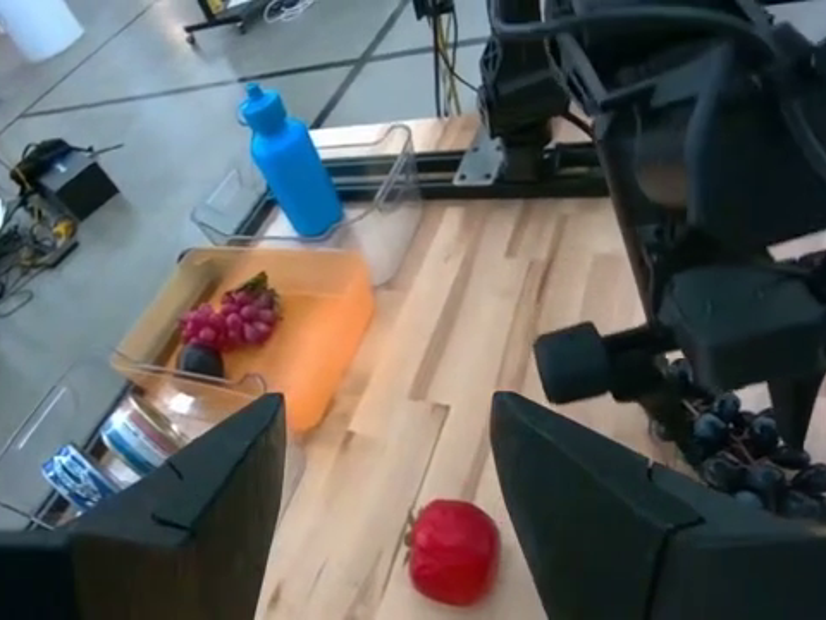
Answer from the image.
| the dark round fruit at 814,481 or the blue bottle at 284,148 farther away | the blue bottle |
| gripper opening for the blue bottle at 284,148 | 6.9 centimeters |
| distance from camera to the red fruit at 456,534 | 36.7 centimeters |
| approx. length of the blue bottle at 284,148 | 19.7 centimeters |
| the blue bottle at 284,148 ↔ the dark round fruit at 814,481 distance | 55.1 centimeters |
